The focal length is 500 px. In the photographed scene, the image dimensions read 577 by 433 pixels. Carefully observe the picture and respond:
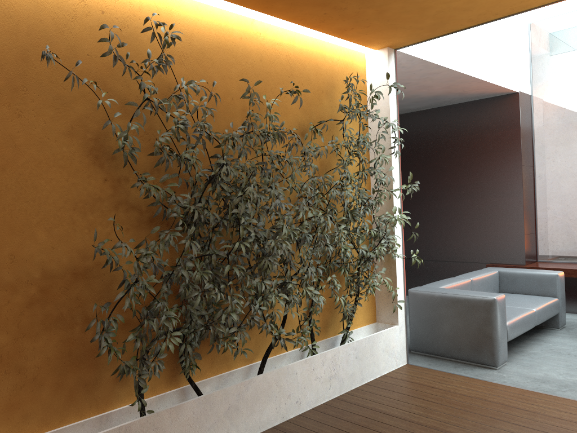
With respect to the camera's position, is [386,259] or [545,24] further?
[545,24]

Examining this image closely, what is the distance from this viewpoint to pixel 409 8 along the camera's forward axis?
374 cm

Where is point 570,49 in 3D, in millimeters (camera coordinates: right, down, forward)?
(3864, -2289, 6846)

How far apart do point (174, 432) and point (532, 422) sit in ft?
7.87

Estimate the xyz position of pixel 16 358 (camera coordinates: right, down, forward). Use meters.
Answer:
(-1.42, 0.74, 2.60)

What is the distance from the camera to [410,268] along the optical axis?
8231 millimetres

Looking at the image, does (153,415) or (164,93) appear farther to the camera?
(164,93)

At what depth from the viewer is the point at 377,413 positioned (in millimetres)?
3675

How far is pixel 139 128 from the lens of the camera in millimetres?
3119

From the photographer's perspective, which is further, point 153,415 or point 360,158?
point 360,158

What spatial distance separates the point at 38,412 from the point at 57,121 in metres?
1.58

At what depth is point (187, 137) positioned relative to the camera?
3.08m

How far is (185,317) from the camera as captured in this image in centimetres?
309

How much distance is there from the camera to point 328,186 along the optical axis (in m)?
4.39

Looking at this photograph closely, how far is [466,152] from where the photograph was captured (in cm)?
745

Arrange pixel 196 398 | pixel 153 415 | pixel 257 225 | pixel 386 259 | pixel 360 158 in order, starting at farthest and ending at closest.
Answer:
pixel 386 259 → pixel 360 158 → pixel 257 225 → pixel 196 398 → pixel 153 415

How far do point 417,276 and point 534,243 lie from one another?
1826mm

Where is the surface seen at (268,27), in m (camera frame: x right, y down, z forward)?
(-0.16, -1.48, 3.92)

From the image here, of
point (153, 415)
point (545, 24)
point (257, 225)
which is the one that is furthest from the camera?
point (545, 24)

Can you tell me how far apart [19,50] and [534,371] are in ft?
15.2

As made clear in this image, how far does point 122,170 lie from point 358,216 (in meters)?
1.99

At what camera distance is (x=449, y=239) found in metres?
7.70

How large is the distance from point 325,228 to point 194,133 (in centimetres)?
112
